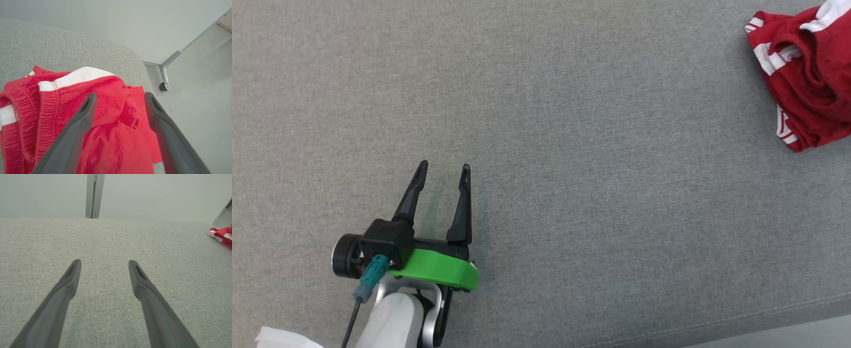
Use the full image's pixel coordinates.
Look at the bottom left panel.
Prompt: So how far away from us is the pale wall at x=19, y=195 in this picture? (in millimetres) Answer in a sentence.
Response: From where the picture was taken, the pale wall at x=19, y=195 is about 439 mm away.

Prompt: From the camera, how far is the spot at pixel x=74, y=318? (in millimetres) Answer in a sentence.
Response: The depth of the spot at pixel x=74, y=318 is 122 mm.

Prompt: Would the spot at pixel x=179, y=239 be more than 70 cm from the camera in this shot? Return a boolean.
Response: False

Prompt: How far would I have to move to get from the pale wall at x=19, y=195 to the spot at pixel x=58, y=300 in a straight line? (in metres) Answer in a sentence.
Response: The straight-line distance between the pale wall at x=19, y=195 and the spot at pixel x=58, y=300 is 0.62 m.

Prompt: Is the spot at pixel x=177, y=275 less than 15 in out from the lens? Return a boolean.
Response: True

